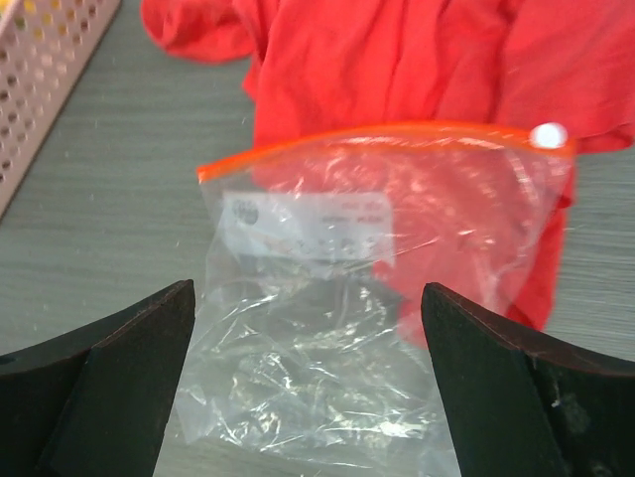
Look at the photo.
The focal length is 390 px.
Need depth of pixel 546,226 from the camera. It's 26 cm away.
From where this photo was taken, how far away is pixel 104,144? I'd say 37 cm.
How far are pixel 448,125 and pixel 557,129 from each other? roughly 6 cm
